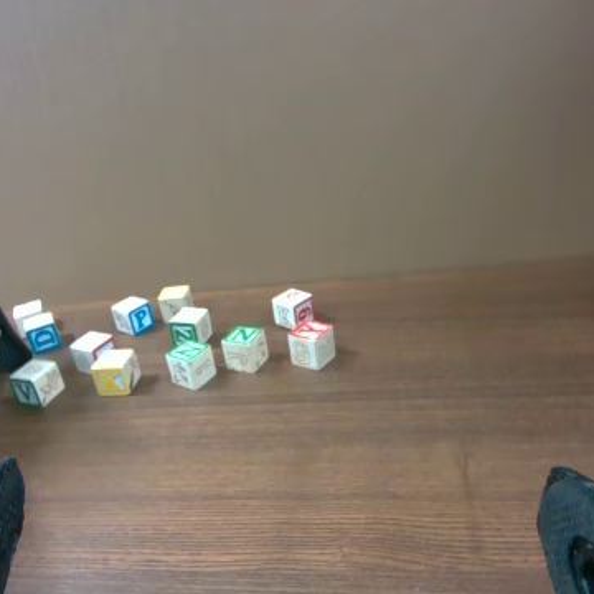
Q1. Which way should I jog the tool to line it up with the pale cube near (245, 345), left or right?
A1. Left.

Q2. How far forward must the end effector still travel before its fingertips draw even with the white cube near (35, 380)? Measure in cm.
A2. Around 31.9 centimetres.

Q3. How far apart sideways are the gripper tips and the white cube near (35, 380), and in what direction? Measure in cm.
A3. 21.7 centimetres to the left.

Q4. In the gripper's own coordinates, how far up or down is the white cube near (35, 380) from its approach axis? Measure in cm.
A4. 18.8 centimetres down.

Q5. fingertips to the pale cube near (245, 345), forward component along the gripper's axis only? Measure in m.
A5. Around 0.335 metres.

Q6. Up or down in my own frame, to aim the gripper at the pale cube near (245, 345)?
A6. Down.

